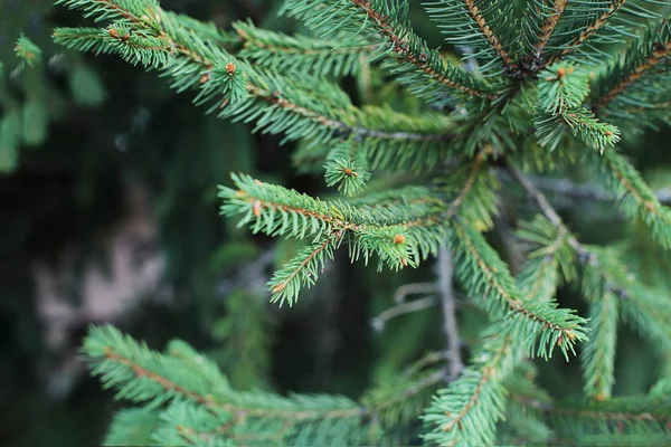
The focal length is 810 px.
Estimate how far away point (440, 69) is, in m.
0.487
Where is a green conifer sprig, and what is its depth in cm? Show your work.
Pixel: (510, 297)
Opposite edges: (451, 240), (572, 350)
Apparent size = √((572 - 451)² + (350 - 240)²) = 164 px
Real size ≈ 10.5 cm
Distance from the camera = focal length · real size / apparent size = 810 · 10.5 / 164 = 51.9 cm
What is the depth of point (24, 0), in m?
0.686
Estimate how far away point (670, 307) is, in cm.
63.3
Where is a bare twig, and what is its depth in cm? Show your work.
Pixel: (450, 312)
Opposite edges: (443, 247), (455, 377)
Apparent size = √((455 - 443)² + (377 - 247)²) = 131 px
Real size ≈ 11.0 cm
Distance from the camera = focal length · real size / apparent size = 810 · 11.0 / 131 = 68.0 cm
